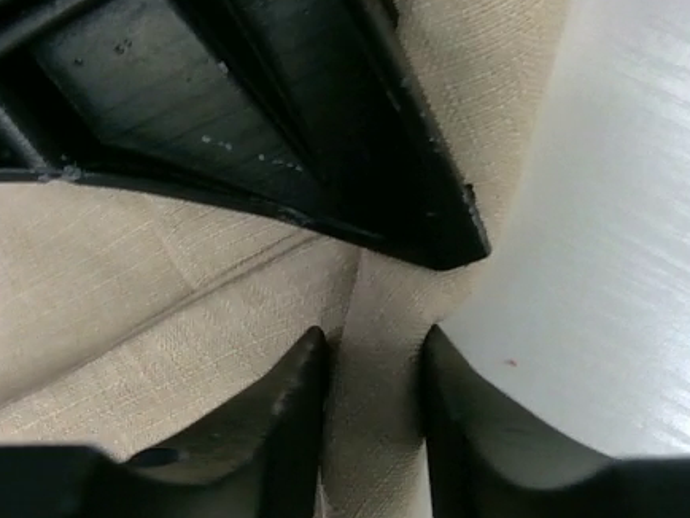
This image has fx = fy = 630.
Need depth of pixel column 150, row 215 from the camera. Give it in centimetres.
17.0

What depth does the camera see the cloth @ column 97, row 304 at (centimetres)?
18.3

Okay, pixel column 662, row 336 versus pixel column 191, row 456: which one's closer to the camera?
pixel column 191, row 456

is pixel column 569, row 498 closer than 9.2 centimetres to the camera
yes

